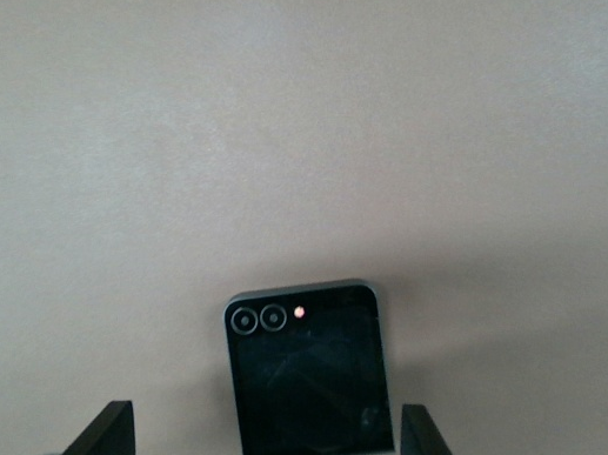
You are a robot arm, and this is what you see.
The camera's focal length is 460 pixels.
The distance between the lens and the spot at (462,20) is 22.0 centimeters.
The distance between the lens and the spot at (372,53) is 22.0 centimeters.
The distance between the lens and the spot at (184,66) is 22.0 centimeters.
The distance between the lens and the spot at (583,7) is 22.0 centimeters.
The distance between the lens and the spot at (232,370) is 21.0 centimeters.
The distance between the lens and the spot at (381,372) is 21.0 centimeters.
